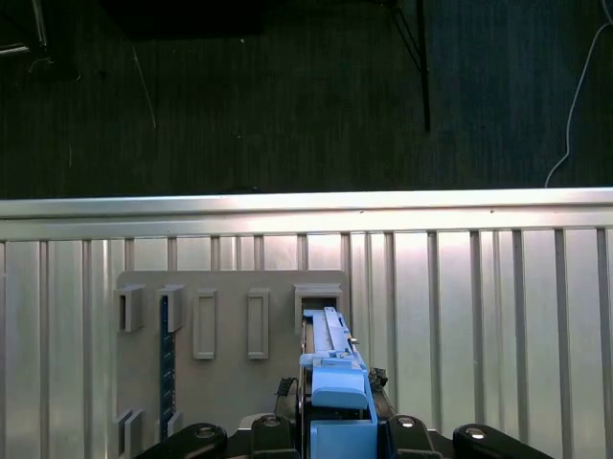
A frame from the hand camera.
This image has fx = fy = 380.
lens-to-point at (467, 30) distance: 47.5in.
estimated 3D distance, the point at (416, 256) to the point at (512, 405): 6.4in.
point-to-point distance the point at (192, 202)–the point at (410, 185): 36.9in.
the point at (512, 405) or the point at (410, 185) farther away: The point at (410, 185).
